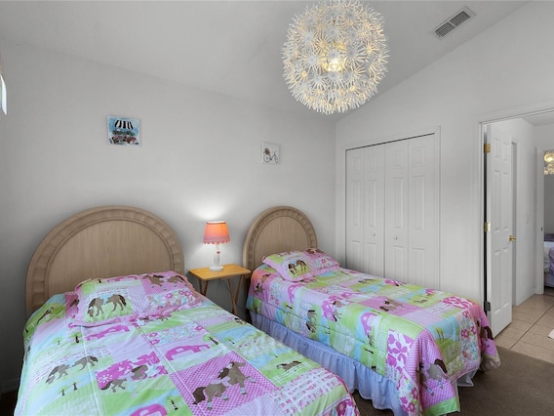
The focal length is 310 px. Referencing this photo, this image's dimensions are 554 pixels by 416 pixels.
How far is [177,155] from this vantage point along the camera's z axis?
298 centimetres

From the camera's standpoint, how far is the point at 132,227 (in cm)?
267

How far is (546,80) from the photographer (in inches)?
96.2

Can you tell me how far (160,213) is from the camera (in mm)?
2898

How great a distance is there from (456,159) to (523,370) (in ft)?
6.29

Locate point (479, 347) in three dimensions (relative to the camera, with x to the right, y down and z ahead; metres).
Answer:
(1.49, 1.02, 2.20)

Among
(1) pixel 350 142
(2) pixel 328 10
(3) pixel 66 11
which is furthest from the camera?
(1) pixel 350 142

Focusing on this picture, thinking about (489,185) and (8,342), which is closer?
(8,342)

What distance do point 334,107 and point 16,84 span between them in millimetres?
2283

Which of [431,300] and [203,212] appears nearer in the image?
[431,300]

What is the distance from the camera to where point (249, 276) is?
340 cm

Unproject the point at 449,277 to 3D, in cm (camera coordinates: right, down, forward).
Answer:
(177, 71, 309)

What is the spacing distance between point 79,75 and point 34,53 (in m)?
0.29

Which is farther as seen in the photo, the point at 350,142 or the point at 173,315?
the point at 350,142

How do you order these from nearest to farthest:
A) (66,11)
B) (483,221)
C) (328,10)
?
(328,10)
(66,11)
(483,221)

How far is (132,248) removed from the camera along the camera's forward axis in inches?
105

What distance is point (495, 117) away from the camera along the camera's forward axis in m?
2.74

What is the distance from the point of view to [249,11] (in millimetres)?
2329

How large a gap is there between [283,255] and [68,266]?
1.87m

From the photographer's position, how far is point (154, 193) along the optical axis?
2.87 metres

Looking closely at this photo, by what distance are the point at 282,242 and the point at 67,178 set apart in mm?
2170

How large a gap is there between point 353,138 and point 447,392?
9.84 feet

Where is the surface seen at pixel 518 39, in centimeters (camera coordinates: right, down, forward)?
(210, -146, 260)
